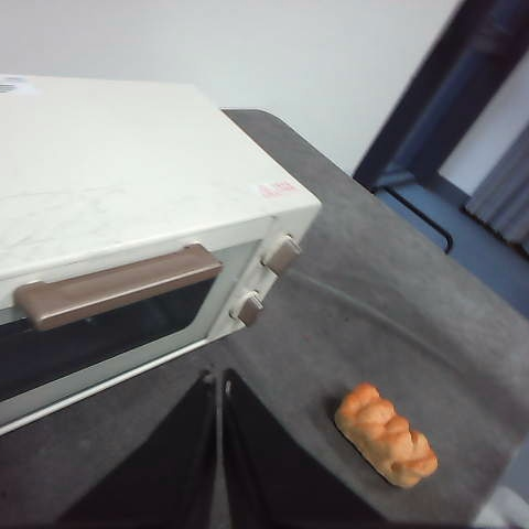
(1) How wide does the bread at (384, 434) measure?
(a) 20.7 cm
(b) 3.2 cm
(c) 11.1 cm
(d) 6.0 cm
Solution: d
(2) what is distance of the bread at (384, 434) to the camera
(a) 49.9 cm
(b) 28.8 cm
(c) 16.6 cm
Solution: a
